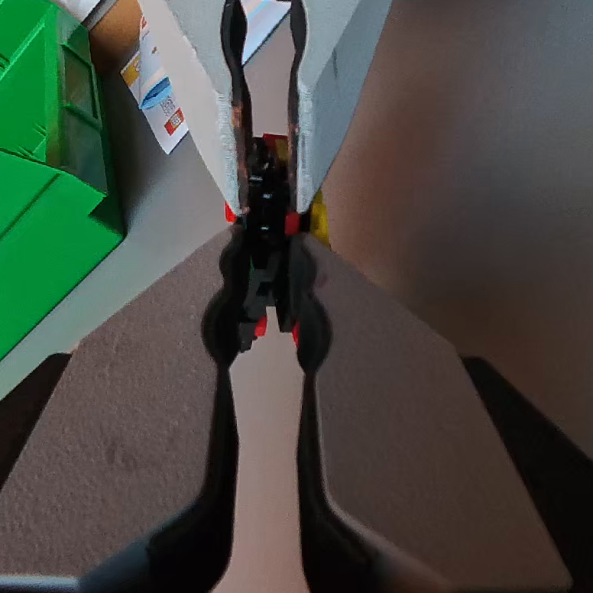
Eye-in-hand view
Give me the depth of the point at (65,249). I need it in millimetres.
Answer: roughly 303 millimetres
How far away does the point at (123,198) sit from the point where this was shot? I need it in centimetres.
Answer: roughly 33.5 centimetres
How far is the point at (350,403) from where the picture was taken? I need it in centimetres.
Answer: roughly 8.7 centimetres
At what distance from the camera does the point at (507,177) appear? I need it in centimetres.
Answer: roughly 18.3 centimetres
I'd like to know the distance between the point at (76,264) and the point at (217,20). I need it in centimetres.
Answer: roughly 21.5 centimetres
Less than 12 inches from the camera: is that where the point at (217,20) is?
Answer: yes
